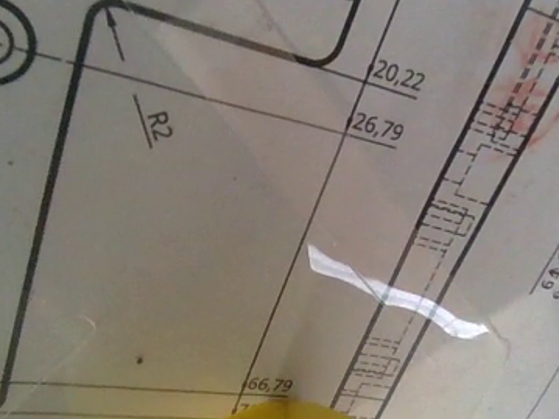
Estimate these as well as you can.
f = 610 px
What's the range from the camera to point (446, 299)?
The camera is 9 centimetres from point (446, 299).

What is the distance between the camera and point (503, 262)?
Roughly 9 centimetres from the viewpoint.

How much distance separates the camera from point (537, 142)?
Its depth is about 8 centimetres.

Give the 3D distance separating point (537, 142) and point (446, 299).
I'd say 3 centimetres.

camera to point (159, 260) distance pls
Maybe 8 centimetres.

Estimate, in the real 3D scene, the distance from point (159, 260) to point (346, 8).
Roughly 4 centimetres in a straight line.

